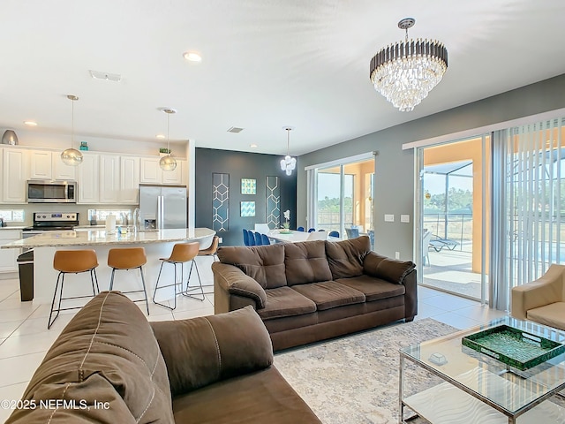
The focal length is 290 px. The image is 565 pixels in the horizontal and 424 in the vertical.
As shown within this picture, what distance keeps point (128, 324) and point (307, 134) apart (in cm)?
553

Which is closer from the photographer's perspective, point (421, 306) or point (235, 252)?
point (235, 252)

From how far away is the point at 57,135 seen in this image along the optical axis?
6.08 meters

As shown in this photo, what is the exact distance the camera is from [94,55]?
115 inches

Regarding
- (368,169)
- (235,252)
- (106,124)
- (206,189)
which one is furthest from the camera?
(206,189)

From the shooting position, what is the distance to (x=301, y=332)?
267cm

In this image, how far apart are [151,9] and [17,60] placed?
1.90 metres

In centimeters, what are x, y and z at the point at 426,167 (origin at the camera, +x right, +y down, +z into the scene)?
(249, -77, 506)

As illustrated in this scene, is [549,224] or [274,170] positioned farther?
[274,170]

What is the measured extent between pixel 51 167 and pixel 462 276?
800 cm

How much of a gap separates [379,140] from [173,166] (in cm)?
391

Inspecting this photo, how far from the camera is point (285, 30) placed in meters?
2.50

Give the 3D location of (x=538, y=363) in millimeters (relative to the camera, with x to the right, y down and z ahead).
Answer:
(1421, 839, 1624)

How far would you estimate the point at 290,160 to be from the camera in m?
6.09

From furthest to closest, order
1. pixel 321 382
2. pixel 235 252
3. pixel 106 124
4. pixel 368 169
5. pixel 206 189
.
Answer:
pixel 206 189
pixel 368 169
pixel 106 124
pixel 235 252
pixel 321 382

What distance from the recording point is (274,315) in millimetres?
2537

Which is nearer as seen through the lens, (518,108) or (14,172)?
(518,108)

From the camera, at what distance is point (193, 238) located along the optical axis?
4.18 metres

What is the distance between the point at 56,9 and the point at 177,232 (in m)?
3.12

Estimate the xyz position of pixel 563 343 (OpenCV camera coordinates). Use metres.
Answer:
(1.76, 0.82, 1.84)

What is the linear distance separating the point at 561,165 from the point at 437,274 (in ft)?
7.84

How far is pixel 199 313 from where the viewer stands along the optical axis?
11.8ft

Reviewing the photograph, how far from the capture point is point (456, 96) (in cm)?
396
